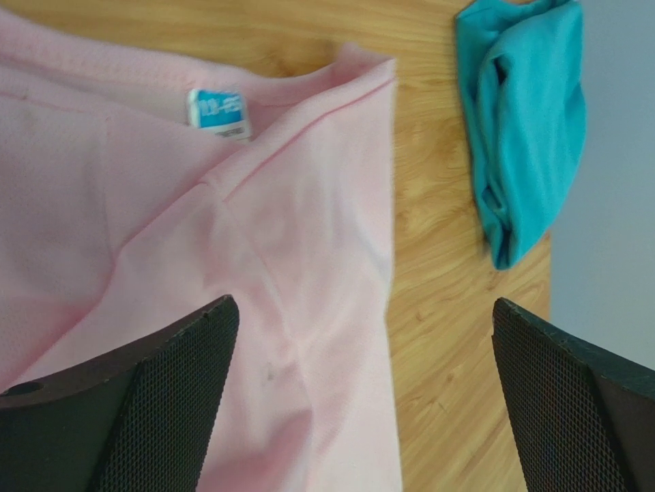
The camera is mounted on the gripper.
Q: What's the camera's distance to the spot at pixel [601, 397]?
A: Roughly 75 millimeters from the viewpoint.
Q: Could you estimate how far the spot at pixel [187, 42] is from the camera?
A: Roughly 172 millimeters from the viewpoint.
Q: The spot at pixel [93, 468] is how far from the camera?
A: About 74 millimeters from the camera.
Q: what's the real distance the spot at pixel [187, 42] to the spot at pixel [93, 468]
A: Around 149 millimeters.
Q: Estimate how far from the lens the spot at pixel [106, 203] is.
A: 157 millimeters or so.
Q: From the camera, how far is the spot at pixel [54, 149]?
A: Roughly 145 millimeters.
Q: Which is further off, the spot at pixel [630, 203] or the spot at pixel [383, 313]?
A: The spot at pixel [630, 203], I'd say.
